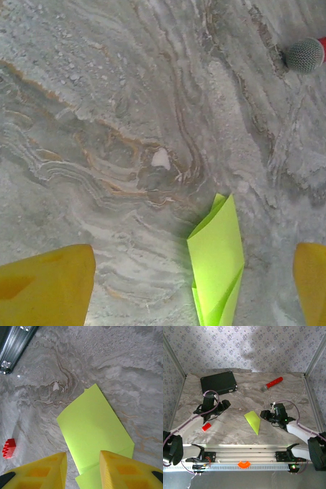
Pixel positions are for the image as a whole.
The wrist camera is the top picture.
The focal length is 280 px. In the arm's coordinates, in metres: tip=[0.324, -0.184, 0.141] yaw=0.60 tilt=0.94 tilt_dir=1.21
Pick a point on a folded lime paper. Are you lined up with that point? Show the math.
Folded lime paper: pixel (216, 264)
Where the gripper would land, going straight down: (46, 214)
Offset right in the image ≈ 0.160 m
Offset up in the image ≈ -0.071 m
Image right, in the arm's axes = (cos(yaw), sin(yaw)) = (cos(0.60), sin(0.60)) = (0.825, 0.565)
Image up, in the arm's axes = (-sin(yaw), cos(yaw)) = (-0.565, 0.825)
Move = offset right × image right + offset up × image up = 0.160 × (0.825, 0.565) + (-0.071) × (-0.565, 0.825) = (0.172, 0.032) m
Goal = tip + move = (0.324, -0.184) + (0.172, 0.032) = (0.496, -0.152) m
Length of the move = √(0.172² + 0.032²) = 0.175 m
Lined up (within 0.02 m)? 0.175 ≥ 0.02, so no
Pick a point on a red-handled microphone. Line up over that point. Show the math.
Red-handled microphone: pixel (315, 51)
Where the gripper would land, going straight down: (46, 214)
Offset right in the image ≈ 0.333 m
Offset up in the image ≈ 0.188 m
Image right, in the arm's axes = (cos(yaw), sin(yaw)) = (cos(0.60), sin(0.60)) = (0.825, 0.565)
Image up, in the arm's axes = (-sin(yaw), cos(yaw)) = (-0.565, 0.825)
Move = offset right × image right + offset up × image up = 0.333 × (0.825, 0.565) + 0.188 × (-0.565, 0.825) = (0.169, 0.343) m
Goal = tip + move = (0.324, -0.184) + (0.169, 0.343) = (0.493, 0.159) m
Length of the move = √(0.169² + 0.343²) = 0.382 m
Lined up to begin with (within 0.02 m)? 0.382 ≥ 0.02, so no
